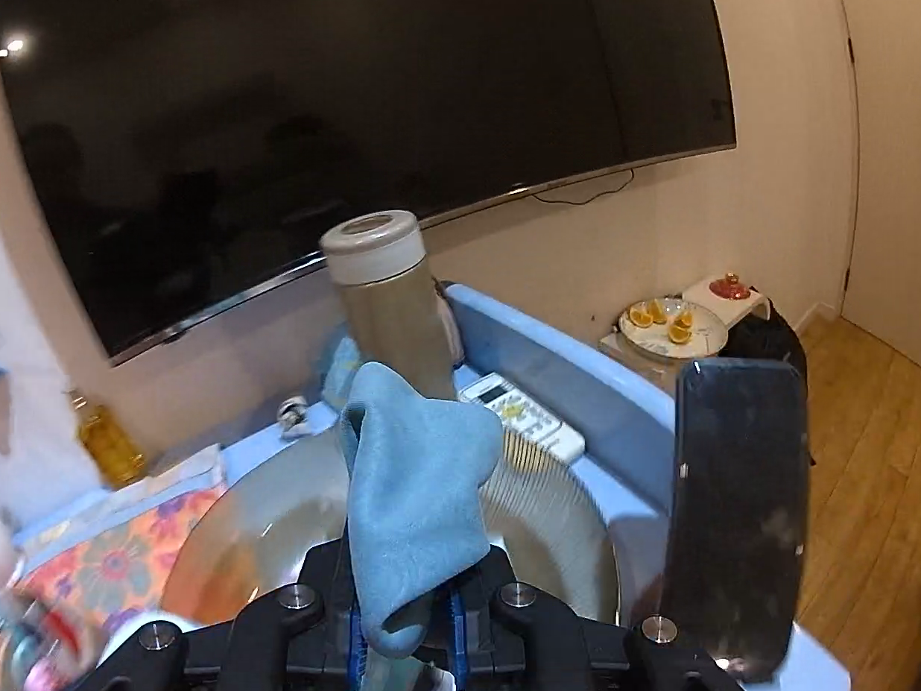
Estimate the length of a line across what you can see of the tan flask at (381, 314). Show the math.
True span: about 7.0 cm
Edges: (348, 325), (439, 297)
Span in pixels = sqrt((439 - 348)^2 + (325 - 297)^2) = 95 px
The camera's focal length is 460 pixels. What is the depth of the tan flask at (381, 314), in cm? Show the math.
Depth = focal length * true span / span in pixels = 460 * 7.0 / 95 = 33.9 cm
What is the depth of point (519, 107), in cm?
39.9
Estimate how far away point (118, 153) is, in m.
0.274
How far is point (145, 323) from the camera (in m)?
0.344
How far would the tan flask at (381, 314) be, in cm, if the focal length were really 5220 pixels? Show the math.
Depth = focal length * true span / span in pixels = 5220 * 7.0 / 95 = 384.6 cm
